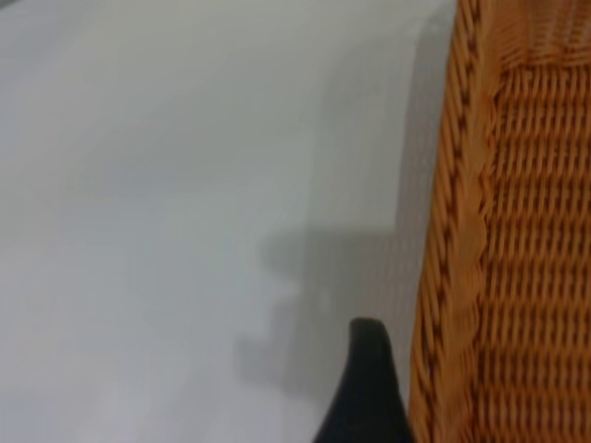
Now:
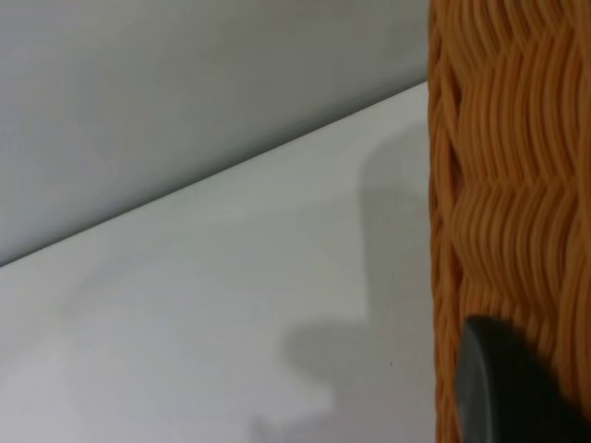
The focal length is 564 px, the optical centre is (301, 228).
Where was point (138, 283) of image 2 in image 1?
[102, 40]
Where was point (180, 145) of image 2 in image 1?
out of view
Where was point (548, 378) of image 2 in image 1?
on the gripper
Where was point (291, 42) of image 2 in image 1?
out of view
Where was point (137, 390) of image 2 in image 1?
[109, 138]
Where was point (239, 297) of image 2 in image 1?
[203, 51]
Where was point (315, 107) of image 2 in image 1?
out of view
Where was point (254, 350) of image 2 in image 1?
[218, 100]
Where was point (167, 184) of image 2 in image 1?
out of view
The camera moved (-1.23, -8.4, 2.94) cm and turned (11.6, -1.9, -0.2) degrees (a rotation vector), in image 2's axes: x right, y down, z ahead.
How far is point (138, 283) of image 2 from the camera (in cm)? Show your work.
In image 1: (102, 40)
Lens distortion: small
Corrected for the turn = (102, 40) rotated by (-11.6, 1.9, 0.2) degrees = (132, 161)
Parallax in y = 161 - 283 = -122 px
Pixels from centre = 161 - 228 = -67 px
Depth = (focal length · move down - pixels from centre · move ahead) / parallax = (564 · (-8.4) - (-67) · 2.94) / (-122) = (-4737.6 - (-196.98)) / (-122) = -4540.62 / (-122) = 37.2 cm
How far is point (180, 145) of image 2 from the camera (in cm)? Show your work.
In image 1: out of view, so can't triangulate
Depth by eye ≈ 39.1 cm
